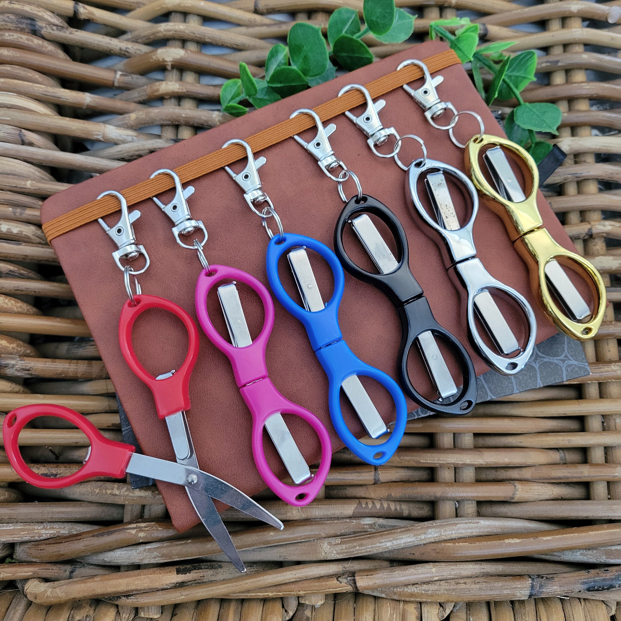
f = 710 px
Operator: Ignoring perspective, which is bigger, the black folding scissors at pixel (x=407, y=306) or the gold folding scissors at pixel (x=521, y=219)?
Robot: The gold folding scissors, by longest dimension.
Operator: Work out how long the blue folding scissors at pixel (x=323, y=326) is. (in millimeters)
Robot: I'd put the blue folding scissors at pixel (x=323, y=326) at 144 mm.
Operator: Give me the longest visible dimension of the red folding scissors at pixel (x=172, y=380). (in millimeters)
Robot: I'd put the red folding scissors at pixel (x=172, y=380) at 158 mm.
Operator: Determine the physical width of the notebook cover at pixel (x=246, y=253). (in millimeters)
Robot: 144 mm wide.
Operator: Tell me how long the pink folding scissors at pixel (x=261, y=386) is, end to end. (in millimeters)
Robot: I'd put the pink folding scissors at pixel (x=261, y=386) at 103 mm.
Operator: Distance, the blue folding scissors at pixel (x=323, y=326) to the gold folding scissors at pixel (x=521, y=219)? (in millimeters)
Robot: Straight line: 100 mm.
